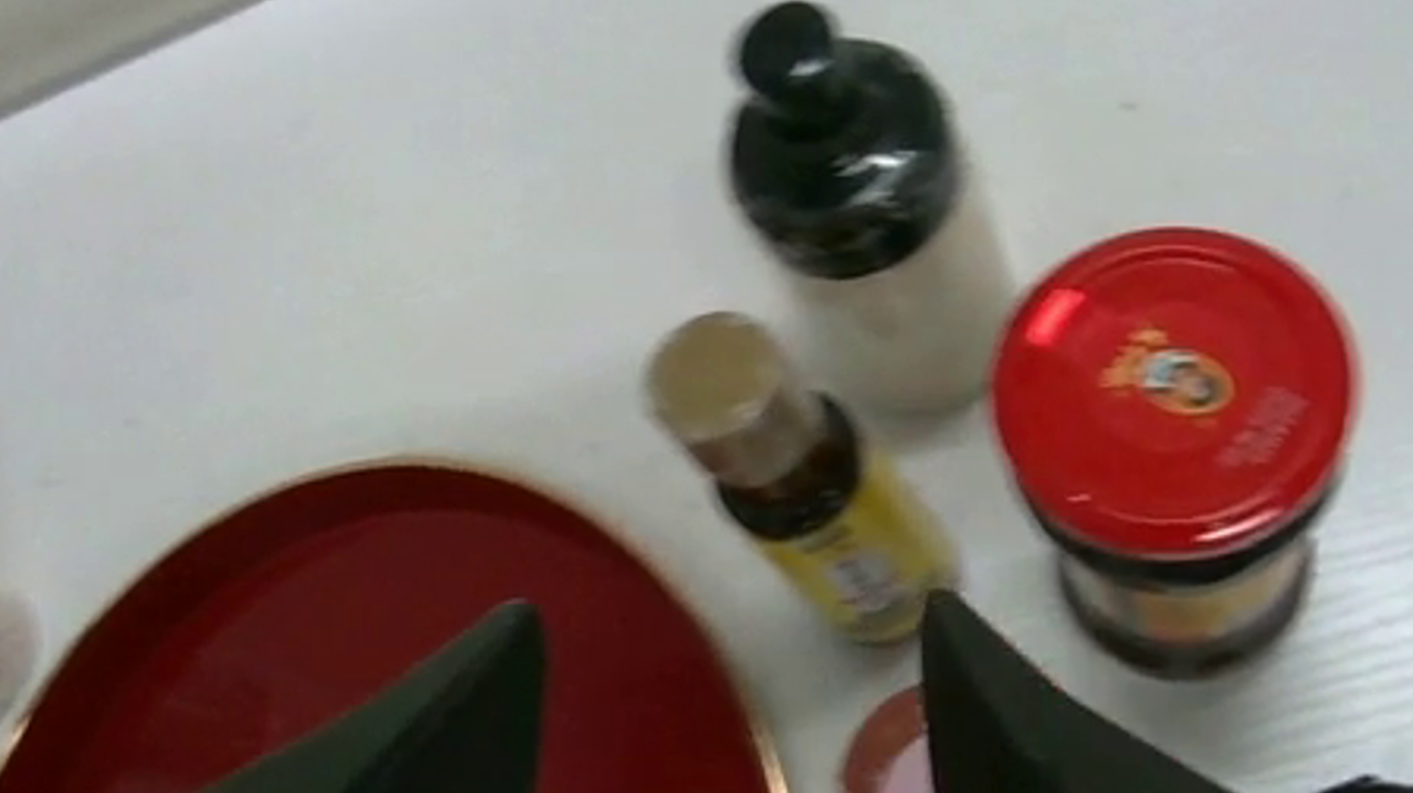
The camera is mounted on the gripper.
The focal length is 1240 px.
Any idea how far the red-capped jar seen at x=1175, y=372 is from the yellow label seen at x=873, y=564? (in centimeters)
roughly 10.1 centimeters
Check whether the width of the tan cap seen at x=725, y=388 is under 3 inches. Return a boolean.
true
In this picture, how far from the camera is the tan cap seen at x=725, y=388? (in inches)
roughly 9.4 inches
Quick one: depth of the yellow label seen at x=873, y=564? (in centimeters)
roughly 30.6 centimeters
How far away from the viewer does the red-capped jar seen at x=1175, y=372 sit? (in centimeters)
roughly 22.9 centimeters
